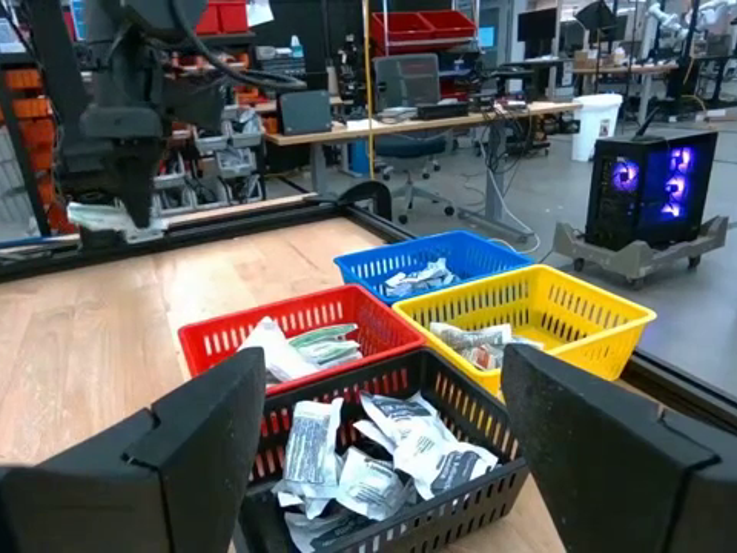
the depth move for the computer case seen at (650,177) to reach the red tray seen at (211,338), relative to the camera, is closer
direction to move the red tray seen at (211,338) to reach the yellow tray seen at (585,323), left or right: right
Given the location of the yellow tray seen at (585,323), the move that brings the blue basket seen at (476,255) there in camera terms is 5 cm right, 6 cm down and 11 cm back.
